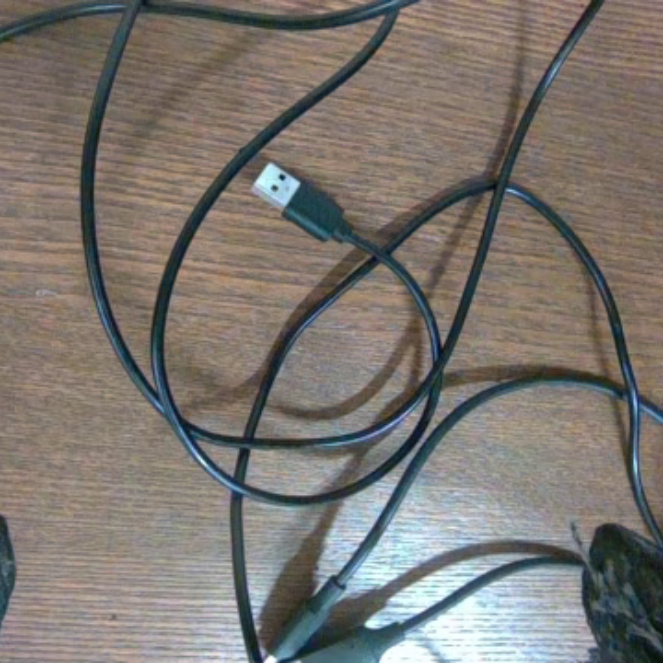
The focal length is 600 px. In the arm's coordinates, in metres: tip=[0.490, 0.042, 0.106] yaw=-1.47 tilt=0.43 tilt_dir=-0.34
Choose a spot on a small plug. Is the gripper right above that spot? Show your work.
Small plug: pixel (302, 203)
Going straight down, the gripper lands at: (242, 418)
Error right in the image ≈ 0.019 m
Error up in the image ≈ 0.072 m
Image right, in the arm's axes = (cos(yaw), sin(yaw)) = (cos(-1.47), sin(-1.47)) = (0.101, -0.995)
Image up, in the arm's axes = (-sin(yaw), cos(yaw)) = (0.995, 0.101)
Move = error right × image right + error up × image up = 0.019 × (0.101, -0.995) + 0.072 × (0.995, 0.101) = (0.074, -0.012) m
Goal = tip + move = (0.490, 0.042) + (0.074, -0.012) = (0.564, 0.030) m
Distance to move = √(0.074² + (-0.012)²) = 0.075 m
Lined up (within 0.02 m)? 0.075 ≥ 0.02, so no
